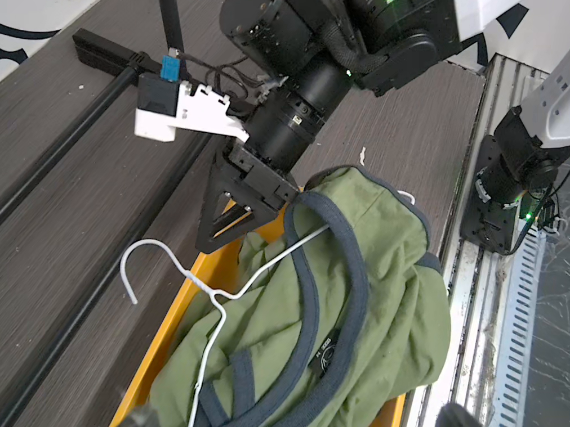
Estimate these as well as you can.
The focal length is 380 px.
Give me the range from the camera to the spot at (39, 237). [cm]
48.6
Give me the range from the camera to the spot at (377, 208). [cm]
35.3
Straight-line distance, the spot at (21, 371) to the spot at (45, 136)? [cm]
30.9
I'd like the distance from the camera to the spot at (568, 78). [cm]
39.7
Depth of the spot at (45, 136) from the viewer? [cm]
55.8
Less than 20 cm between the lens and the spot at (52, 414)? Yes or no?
no
